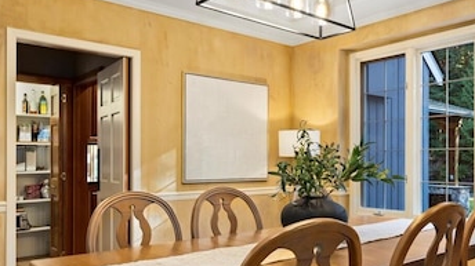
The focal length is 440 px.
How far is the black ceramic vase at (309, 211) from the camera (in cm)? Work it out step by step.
Edge pixels: (280, 215), (346, 209)
Actual size ≈ 35.4 cm
Size in pixels = √((346 − 280)² + (215 − 209)²) = 66 px
Distance from the camera = focal length × actual size ÷ size in pixels = 440 × 35.4 ÷ 66 = 236.0 cm
